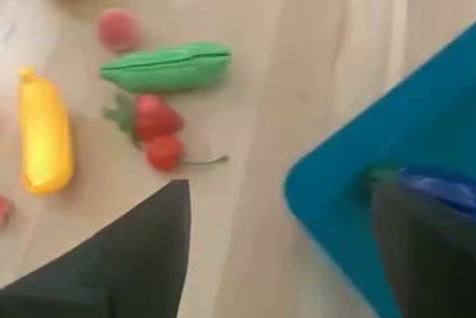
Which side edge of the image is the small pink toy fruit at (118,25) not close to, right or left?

right

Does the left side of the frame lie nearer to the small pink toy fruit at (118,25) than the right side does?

yes

